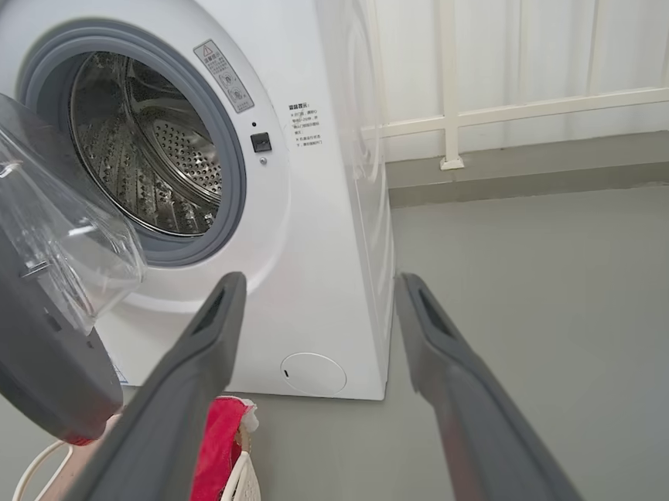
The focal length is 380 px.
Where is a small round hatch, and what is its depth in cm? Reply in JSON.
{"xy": [312, 373], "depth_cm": 56.6}
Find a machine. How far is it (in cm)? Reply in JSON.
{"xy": [316, 176], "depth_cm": 41.3}
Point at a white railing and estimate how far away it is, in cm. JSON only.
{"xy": [510, 107], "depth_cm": 107.2}
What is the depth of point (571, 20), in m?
0.976
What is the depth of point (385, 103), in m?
1.138
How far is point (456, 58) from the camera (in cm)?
106.6
